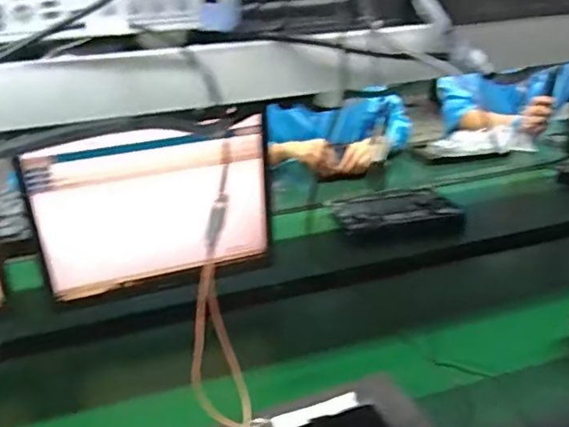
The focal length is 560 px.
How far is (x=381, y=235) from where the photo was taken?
1.197m

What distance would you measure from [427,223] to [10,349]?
0.817 meters

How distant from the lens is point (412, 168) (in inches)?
61.06

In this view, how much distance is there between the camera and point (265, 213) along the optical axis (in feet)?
2.927

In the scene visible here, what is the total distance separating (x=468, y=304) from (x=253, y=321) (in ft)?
1.394

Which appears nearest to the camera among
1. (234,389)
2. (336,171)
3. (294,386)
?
(234,389)

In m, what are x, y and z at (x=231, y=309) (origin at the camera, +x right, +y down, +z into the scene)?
(-0.090, 0.162, 0.938)

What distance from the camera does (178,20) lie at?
47.8 centimetres

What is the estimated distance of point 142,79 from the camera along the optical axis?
1.545 feet

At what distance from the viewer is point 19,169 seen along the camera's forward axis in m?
0.730

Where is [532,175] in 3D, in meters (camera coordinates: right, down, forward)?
(0.619, -0.095, 1.412)

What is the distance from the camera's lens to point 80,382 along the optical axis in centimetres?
85.3

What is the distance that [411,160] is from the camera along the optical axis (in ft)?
5.155

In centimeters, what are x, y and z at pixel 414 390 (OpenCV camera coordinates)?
(16.6, 22.7, 72.1)

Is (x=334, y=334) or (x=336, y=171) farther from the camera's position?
(x=336, y=171)

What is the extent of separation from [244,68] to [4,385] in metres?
0.638

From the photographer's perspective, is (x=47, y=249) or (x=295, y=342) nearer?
(x=47, y=249)

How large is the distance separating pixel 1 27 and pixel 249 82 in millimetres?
202

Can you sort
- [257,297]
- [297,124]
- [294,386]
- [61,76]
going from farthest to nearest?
[297,124] → [257,297] → [294,386] → [61,76]

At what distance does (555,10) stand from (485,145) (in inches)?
41.31

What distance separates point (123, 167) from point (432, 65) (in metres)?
0.476

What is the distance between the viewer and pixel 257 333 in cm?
97.4
